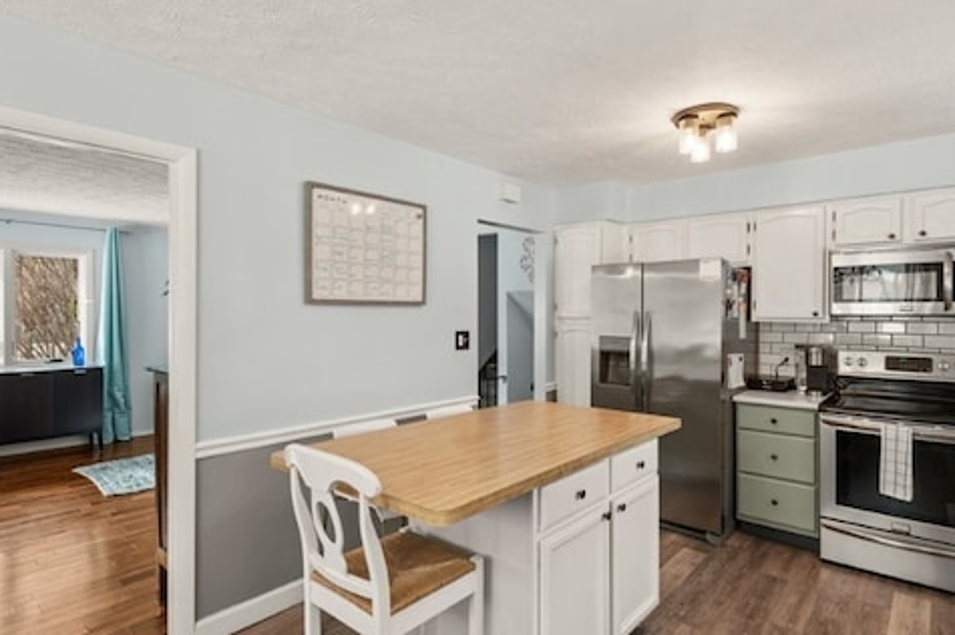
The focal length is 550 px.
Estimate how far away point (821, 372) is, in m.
3.559
